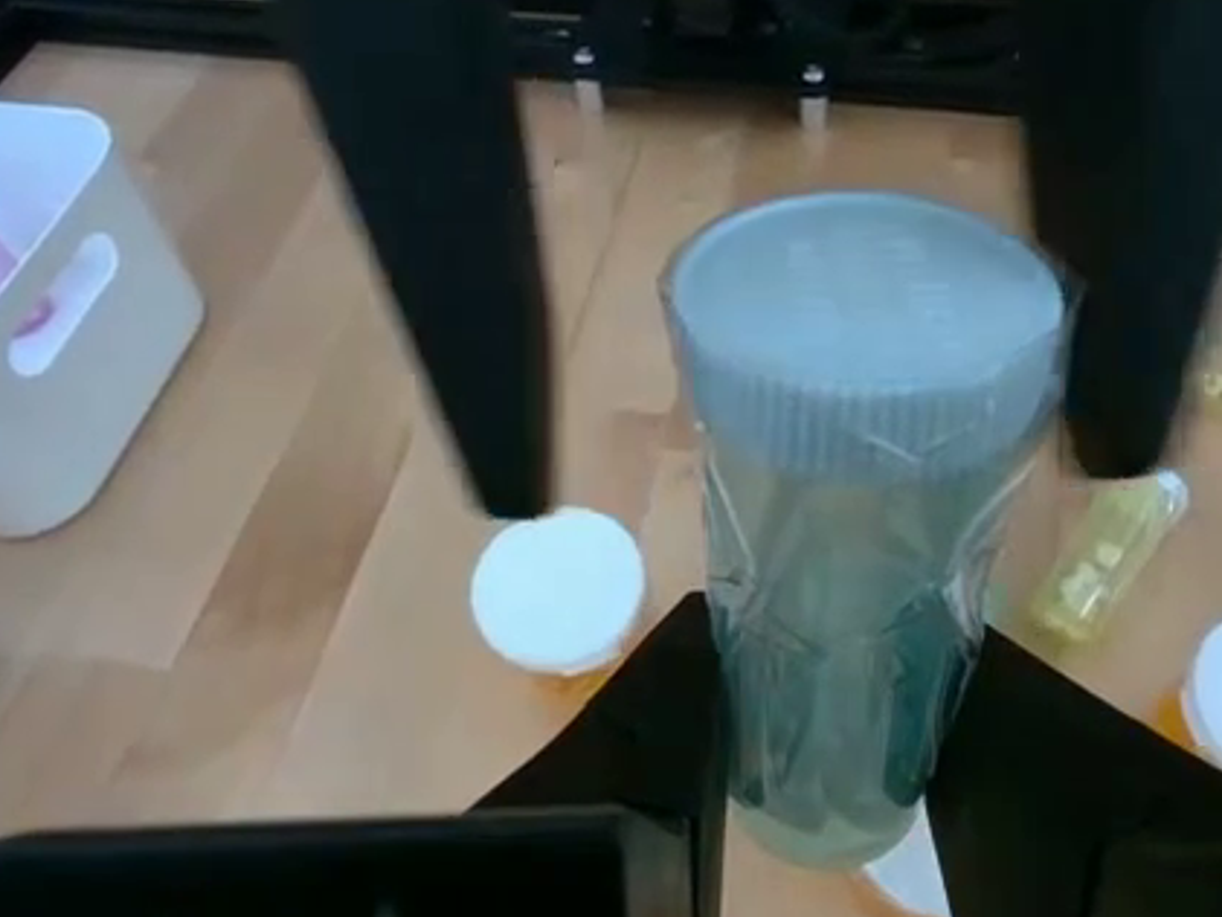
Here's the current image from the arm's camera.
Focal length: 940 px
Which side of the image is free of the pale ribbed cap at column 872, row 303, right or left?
left
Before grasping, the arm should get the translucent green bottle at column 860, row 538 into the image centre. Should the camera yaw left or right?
right
